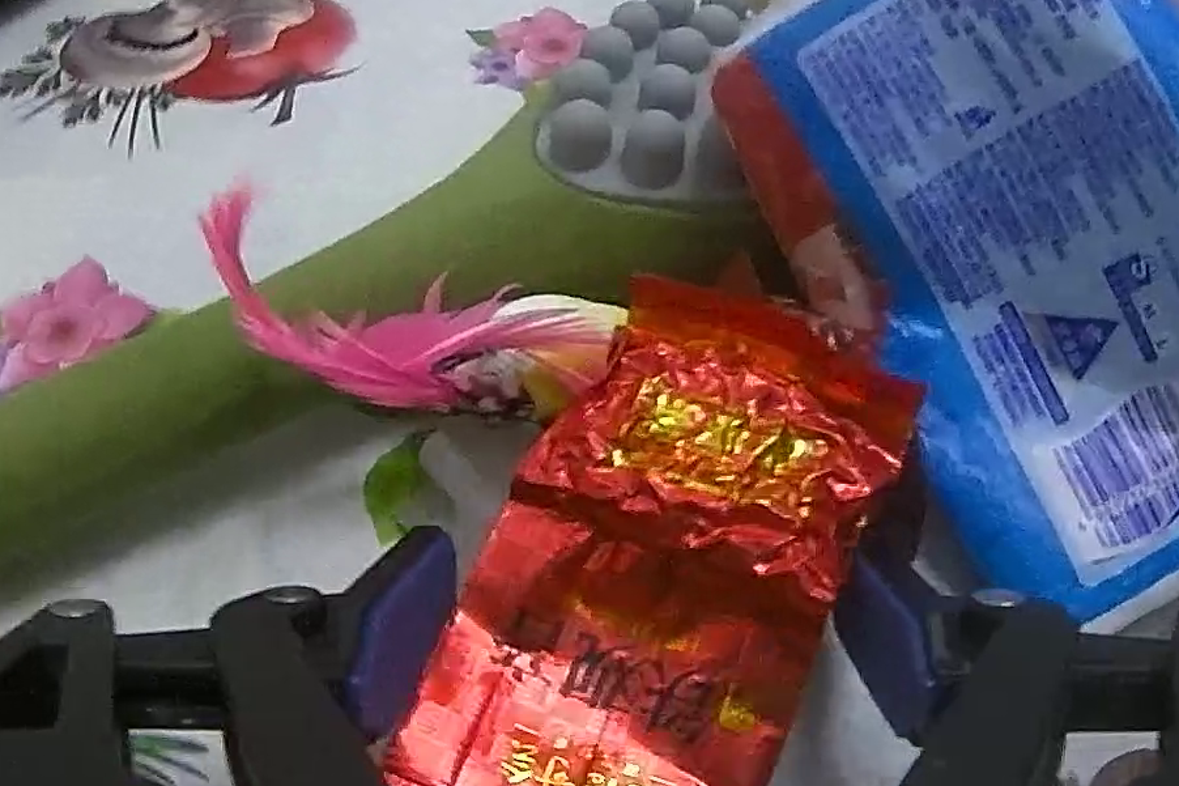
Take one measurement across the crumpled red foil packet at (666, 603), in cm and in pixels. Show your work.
Real size ≈ 5.3 cm
Endpoints: (493, 523), (812, 671)
Size in the image = √((812 - 493)² + (671 - 523)²) = 352 px
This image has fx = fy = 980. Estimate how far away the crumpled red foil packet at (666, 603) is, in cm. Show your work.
Depth = focal length × real size / size in the image = 980 × 5.3 / 352 = 14.8 cm
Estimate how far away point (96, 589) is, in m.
0.159
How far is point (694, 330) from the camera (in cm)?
16.0
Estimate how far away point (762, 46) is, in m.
0.185
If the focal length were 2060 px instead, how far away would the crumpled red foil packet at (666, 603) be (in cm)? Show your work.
Depth = focal length × real size / size in the image = 2060 × 5.3 / 352 = 31.0 cm
